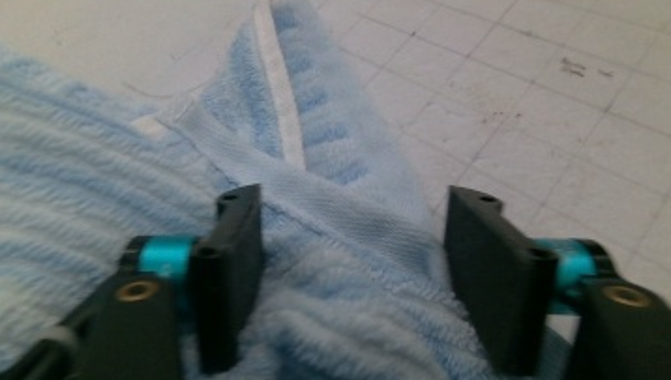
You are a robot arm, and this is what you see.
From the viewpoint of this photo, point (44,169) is 13.3 cm away.
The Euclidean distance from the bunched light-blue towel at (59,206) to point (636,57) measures 19.4 cm.
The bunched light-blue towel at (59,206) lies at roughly 12.2 cm from the camera.
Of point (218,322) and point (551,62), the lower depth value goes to point (218,322).
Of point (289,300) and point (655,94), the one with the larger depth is point (655,94).
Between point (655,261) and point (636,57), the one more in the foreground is point (655,261).
